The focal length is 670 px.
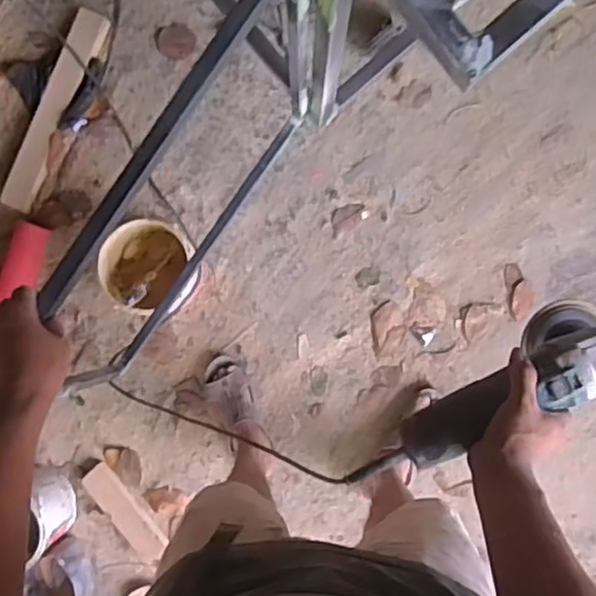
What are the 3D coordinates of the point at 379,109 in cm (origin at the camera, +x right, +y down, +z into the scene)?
(17.7, -40.4, 151.9)

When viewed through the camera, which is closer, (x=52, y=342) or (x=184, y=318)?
(x=52, y=342)

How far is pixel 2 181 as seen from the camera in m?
1.47

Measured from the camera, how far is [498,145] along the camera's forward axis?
1.51 meters

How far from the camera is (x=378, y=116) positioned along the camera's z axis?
59.74 inches

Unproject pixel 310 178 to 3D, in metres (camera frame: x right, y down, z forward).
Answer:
(0.027, -0.256, 1.508)

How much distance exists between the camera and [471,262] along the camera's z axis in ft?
4.92

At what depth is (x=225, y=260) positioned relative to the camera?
1.50m

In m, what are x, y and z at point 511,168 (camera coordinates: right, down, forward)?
(0.463, -0.273, 1.502)

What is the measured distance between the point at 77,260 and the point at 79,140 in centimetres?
94.8

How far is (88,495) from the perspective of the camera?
1.47 m

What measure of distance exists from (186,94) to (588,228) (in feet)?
3.74

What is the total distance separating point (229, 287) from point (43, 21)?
0.69m

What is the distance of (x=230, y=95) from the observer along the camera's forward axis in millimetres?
1521

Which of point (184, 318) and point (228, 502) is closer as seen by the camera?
point (228, 502)

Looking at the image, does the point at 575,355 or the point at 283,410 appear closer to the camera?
the point at 575,355

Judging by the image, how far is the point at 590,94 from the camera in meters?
1.51

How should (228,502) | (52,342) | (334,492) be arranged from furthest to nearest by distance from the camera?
(334,492) > (228,502) > (52,342)

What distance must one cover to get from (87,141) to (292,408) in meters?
0.74

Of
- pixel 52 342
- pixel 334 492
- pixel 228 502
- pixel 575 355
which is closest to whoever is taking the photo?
pixel 52 342

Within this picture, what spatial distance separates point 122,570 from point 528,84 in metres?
1.41

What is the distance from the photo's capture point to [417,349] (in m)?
1.49

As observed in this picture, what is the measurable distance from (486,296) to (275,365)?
1.605ft
